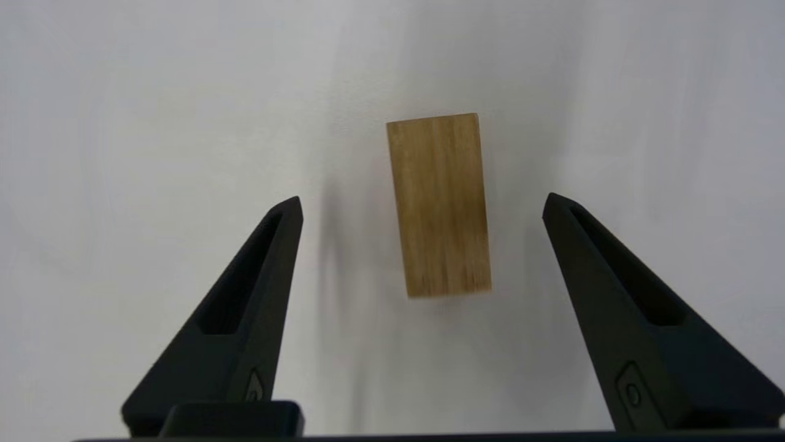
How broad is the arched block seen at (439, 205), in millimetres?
27 mm wide.
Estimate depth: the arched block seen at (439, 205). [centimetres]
Depth: 12.2 cm.
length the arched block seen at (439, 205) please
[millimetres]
My estimate is 56 mm.
